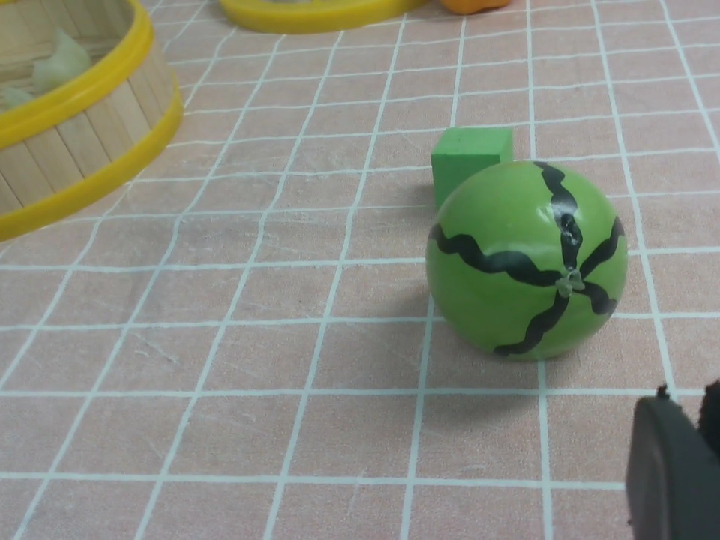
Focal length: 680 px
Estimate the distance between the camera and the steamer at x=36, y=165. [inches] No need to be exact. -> Roughly 16 inches
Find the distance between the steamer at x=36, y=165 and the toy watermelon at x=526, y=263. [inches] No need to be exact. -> Roughly 12 inches
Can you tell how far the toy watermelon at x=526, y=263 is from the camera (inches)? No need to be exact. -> Roughly 9 inches
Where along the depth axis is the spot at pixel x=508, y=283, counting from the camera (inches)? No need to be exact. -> Roughly 9 inches
